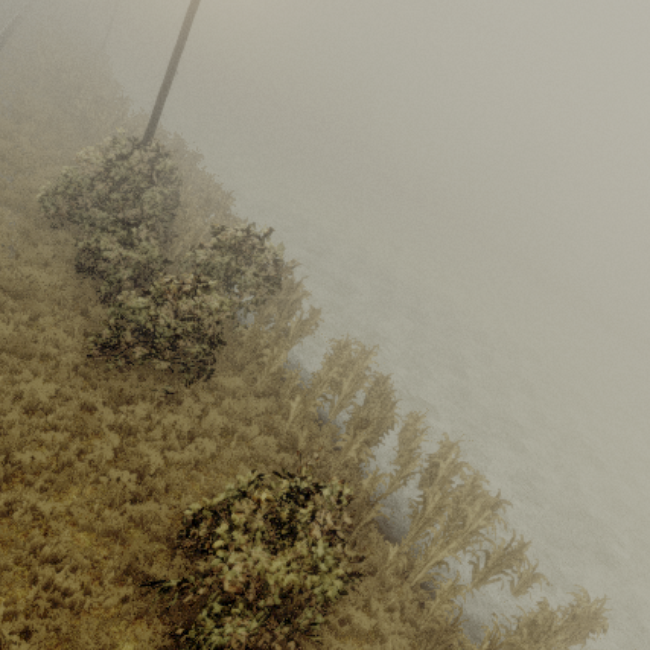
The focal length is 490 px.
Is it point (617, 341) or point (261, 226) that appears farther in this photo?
point (617, 341)

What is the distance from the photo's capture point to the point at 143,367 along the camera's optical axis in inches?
468

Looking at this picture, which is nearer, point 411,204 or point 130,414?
point 130,414

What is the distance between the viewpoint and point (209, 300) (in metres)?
11.4

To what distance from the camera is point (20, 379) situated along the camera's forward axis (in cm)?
1025

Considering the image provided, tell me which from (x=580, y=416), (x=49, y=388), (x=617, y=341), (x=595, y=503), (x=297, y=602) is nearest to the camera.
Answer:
(x=297, y=602)

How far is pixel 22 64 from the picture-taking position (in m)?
34.3

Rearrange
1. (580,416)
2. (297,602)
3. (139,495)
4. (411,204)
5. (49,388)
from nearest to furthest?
(297,602) < (139,495) < (49,388) < (580,416) < (411,204)

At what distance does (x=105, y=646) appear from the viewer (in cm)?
663

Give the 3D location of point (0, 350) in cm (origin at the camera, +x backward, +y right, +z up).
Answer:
(-1083, -676, -58)

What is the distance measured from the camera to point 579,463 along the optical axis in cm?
2012

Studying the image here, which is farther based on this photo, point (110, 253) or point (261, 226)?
point (261, 226)

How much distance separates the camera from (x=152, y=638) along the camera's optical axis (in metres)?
6.69

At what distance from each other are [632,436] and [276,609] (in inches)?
1114

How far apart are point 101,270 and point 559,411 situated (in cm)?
2244

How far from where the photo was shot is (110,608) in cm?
722

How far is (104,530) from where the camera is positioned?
26.7 ft

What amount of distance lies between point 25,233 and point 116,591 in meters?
12.3

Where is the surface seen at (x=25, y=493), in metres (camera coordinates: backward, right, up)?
(-8.02, -4.73, -2.71)

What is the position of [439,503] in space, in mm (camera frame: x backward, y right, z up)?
(-10586, 2610, -4027)
